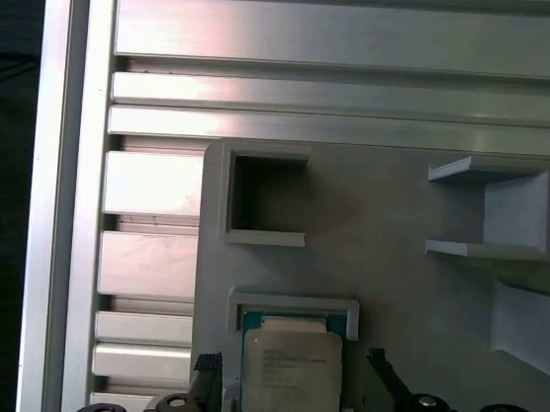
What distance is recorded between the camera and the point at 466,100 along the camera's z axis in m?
0.196

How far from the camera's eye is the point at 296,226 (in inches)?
7.32

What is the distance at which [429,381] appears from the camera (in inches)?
7.24

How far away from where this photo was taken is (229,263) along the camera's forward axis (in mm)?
185

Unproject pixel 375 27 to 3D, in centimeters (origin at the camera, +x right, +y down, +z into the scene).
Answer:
(5.0, -9.0, 19.6)

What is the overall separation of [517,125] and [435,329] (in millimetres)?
109

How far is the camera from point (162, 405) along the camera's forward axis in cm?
10.1

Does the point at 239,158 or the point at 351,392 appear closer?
the point at 239,158

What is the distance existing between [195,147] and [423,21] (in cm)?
13.1

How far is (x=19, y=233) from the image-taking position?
1051mm

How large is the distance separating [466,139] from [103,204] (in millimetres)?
183

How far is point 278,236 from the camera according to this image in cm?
14.8

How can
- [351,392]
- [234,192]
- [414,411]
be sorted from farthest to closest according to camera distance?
[351,392]
[234,192]
[414,411]

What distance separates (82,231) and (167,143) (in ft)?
0.200

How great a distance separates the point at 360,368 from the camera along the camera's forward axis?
0.595ft

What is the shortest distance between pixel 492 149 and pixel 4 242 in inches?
47.59

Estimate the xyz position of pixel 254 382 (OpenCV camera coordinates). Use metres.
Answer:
(-0.009, 0.076, 0.168)

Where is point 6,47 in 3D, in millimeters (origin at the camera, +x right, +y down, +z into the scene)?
(-749, -442, 1073)

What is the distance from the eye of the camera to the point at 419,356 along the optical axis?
18.4 cm

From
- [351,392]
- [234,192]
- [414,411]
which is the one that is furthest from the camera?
[351,392]

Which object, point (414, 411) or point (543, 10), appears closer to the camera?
point (414, 411)

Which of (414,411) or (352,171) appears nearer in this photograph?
(414,411)

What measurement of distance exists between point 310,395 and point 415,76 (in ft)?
0.522
